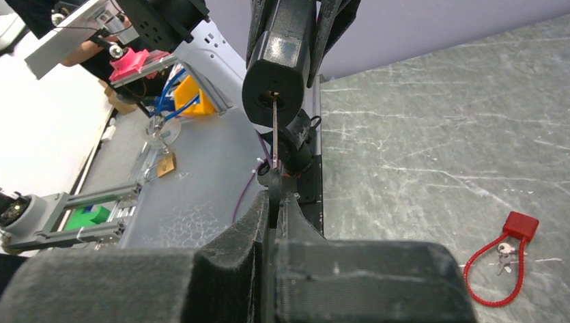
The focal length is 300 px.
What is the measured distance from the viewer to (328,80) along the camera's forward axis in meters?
0.817

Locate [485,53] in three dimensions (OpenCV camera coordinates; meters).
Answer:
(0.439, -0.236, 0.634)

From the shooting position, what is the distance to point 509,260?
0.391 metres

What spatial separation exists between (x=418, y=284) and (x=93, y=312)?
0.110 ft

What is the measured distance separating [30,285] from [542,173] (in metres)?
0.591

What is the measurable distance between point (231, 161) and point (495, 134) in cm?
55.4

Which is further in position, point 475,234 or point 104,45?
point 104,45

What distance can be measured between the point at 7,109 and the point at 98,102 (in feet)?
2.635

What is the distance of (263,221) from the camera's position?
0.102 meters

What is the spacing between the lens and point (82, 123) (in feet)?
8.921

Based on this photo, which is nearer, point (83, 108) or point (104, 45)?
point (104, 45)

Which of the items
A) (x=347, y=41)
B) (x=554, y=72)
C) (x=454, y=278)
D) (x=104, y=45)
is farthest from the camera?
(x=104, y=45)

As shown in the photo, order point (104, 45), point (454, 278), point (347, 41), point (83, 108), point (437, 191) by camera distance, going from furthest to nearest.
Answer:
1. point (83, 108)
2. point (104, 45)
3. point (347, 41)
4. point (437, 191)
5. point (454, 278)

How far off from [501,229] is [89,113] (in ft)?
10.742

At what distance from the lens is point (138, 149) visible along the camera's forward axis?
2453 millimetres

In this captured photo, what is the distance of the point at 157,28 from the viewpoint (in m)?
0.402

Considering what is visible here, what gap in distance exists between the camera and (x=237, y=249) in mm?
77

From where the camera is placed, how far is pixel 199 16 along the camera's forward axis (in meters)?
0.430

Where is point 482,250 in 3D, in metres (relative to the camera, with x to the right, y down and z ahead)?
(0.273, 0.124, 0.401)

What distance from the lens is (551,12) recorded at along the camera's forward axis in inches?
24.85

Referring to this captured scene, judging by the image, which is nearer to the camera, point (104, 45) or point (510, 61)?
point (510, 61)

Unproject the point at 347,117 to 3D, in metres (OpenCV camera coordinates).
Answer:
(0.142, -0.100, 0.675)

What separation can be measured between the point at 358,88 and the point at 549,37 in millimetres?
395
